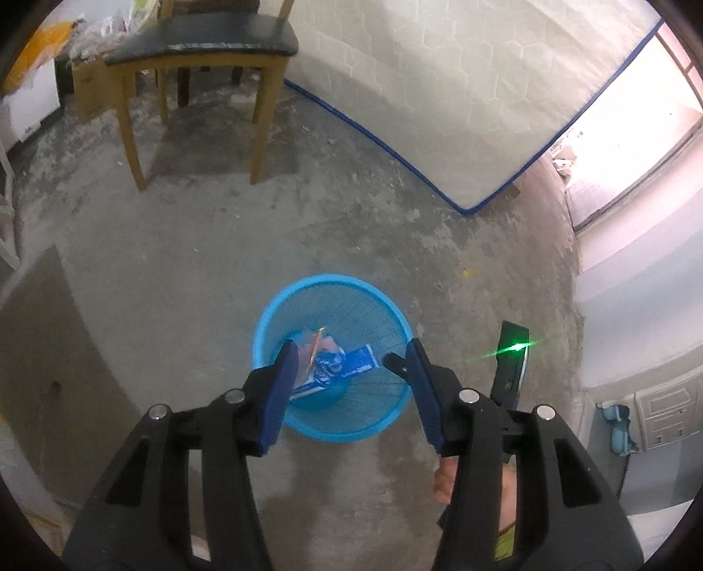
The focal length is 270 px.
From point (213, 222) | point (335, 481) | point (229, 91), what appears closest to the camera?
point (335, 481)

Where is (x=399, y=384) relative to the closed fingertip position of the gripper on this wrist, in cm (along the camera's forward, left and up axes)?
(28.3, -7.6, -13.7)

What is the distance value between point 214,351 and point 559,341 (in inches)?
53.72

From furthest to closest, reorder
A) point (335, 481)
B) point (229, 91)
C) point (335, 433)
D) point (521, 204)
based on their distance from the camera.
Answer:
point (521, 204), point (229, 91), point (335, 481), point (335, 433)

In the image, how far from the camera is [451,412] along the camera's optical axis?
7.7cm

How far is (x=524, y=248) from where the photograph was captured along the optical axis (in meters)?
1.139

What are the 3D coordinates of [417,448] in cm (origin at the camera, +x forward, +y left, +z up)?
(54.9, -15.7, -41.2)

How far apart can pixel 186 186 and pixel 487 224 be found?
113.6 centimetres

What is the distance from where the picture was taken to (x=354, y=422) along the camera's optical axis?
38.7cm

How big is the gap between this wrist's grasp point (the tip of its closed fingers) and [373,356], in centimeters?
35.3

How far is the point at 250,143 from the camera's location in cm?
75.2

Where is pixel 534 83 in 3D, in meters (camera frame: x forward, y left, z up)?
(0.528, -0.569, 0.615)

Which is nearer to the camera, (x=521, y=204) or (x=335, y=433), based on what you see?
(x=335, y=433)

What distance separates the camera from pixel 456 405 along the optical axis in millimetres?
78

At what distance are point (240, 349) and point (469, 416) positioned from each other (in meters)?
0.521

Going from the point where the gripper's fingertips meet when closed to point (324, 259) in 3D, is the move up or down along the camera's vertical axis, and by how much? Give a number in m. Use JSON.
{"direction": "up", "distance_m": 0.085}

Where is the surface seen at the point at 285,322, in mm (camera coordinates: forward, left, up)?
(438, 112, -72)

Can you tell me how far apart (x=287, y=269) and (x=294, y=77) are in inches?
37.07

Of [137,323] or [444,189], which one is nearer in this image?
[137,323]

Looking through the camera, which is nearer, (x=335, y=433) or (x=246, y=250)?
(x=335, y=433)

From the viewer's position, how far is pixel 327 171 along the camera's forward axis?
819 millimetres

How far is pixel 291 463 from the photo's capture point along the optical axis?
44.2 cm

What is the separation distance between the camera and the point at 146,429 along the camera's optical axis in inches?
2.18

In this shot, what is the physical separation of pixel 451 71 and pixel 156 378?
1.167 metres

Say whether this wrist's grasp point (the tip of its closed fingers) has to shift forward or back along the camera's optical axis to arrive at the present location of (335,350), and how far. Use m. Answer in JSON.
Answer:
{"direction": "forward", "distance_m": 0.404}

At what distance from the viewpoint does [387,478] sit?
1.612 ft

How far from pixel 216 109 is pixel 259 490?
1170 millimetres
